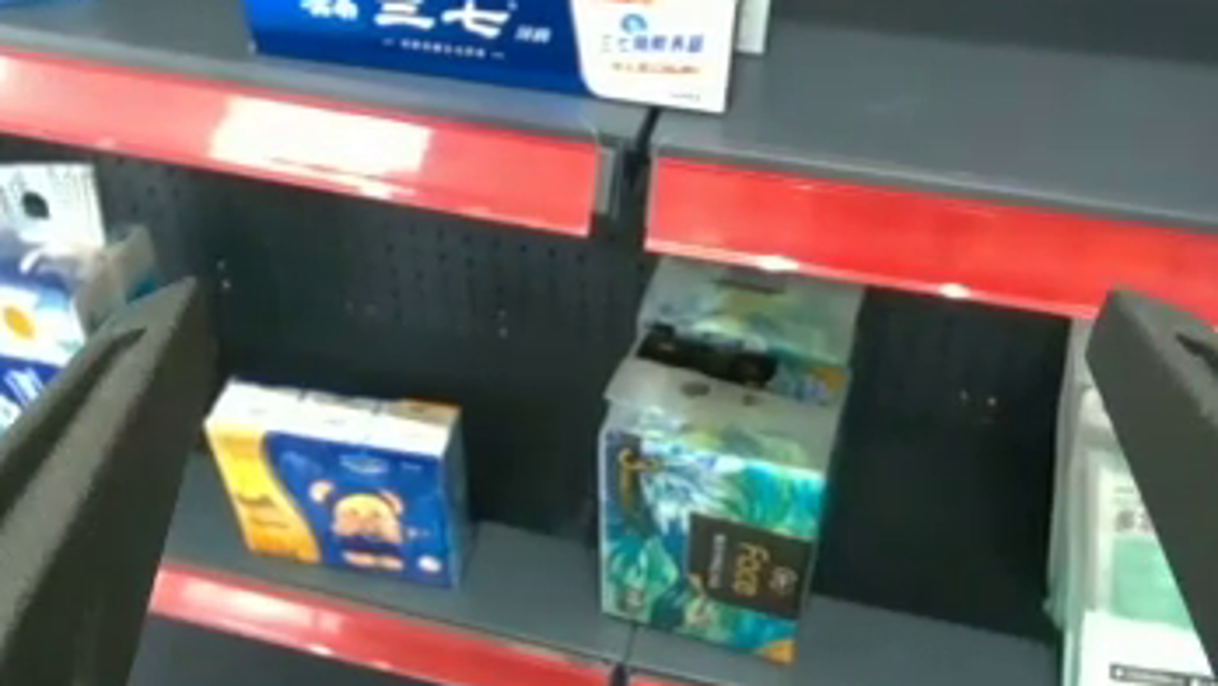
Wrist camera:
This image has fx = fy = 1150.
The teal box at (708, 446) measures 5.1 in across.
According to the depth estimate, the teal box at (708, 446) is 25.6 in from the camera.
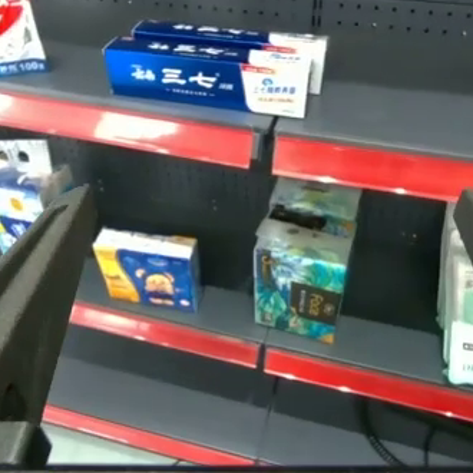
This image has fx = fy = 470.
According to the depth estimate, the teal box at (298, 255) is 25.6 in from the camera.
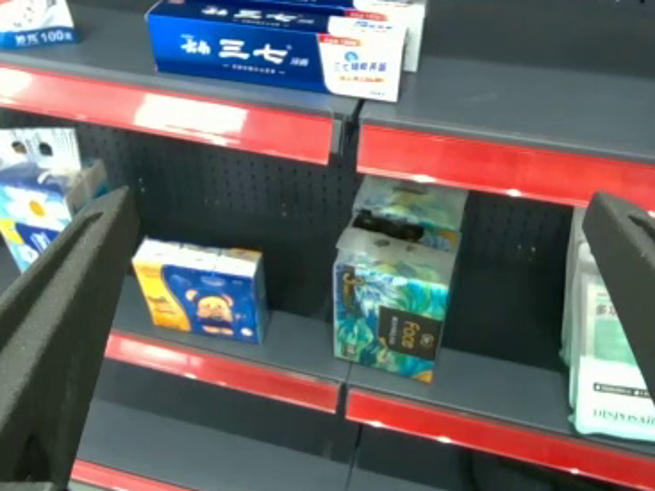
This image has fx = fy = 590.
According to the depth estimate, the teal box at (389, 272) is 25.6 in from the camera.
